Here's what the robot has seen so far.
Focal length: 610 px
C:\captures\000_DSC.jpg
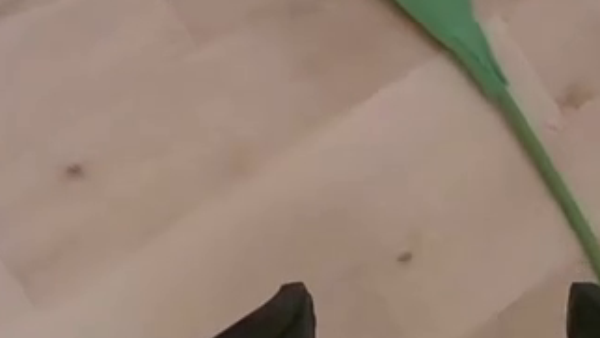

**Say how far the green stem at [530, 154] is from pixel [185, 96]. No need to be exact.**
approx. 127 millimeters

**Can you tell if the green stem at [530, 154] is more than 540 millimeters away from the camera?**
no

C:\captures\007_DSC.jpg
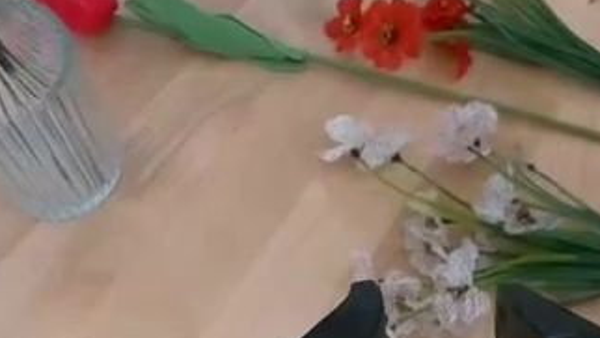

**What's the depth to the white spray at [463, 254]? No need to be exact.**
approx. 264 millimeters

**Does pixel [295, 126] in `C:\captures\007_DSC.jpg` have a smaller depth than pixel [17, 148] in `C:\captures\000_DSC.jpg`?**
no

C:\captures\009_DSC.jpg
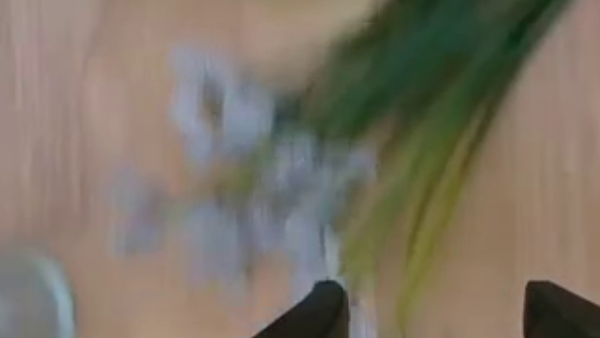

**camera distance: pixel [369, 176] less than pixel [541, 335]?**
no

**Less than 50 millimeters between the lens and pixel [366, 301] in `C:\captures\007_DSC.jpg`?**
no

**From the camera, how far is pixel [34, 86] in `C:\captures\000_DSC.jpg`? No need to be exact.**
approx. 216 millimeters

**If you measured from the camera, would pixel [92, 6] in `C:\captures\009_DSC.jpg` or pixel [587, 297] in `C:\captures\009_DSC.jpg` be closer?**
pixel [587, 297] in `C:\captures\009_DSC.jpg`

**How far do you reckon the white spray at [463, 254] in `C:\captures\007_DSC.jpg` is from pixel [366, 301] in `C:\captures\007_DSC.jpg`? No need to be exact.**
approx. 182 millimeters

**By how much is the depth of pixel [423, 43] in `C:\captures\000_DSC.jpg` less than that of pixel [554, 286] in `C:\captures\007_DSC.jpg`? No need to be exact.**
59 millimeters

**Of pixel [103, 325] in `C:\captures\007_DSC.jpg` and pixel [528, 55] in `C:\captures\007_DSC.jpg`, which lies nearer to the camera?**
pixel [103, 325] in `C:\captures\007_DSC.jpg`

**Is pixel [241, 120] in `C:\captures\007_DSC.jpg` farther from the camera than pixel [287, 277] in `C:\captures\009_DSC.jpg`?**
yes

